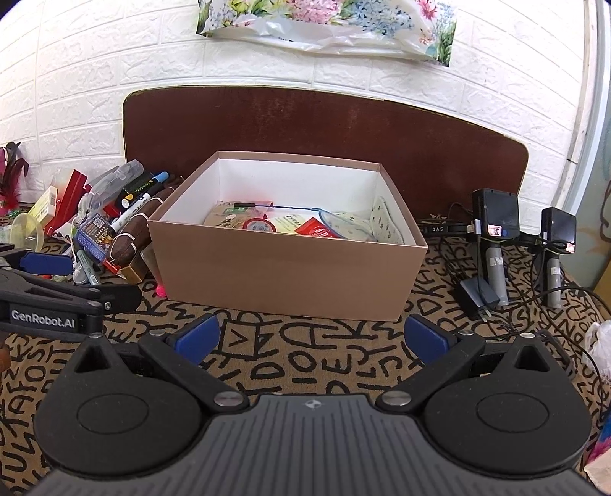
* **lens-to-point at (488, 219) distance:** 380 millimetres.
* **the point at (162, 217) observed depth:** 291 millimetres.
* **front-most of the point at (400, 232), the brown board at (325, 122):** The point at (400, 232).
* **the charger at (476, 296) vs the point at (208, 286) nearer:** The point at (208, 286).
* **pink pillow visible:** NO.
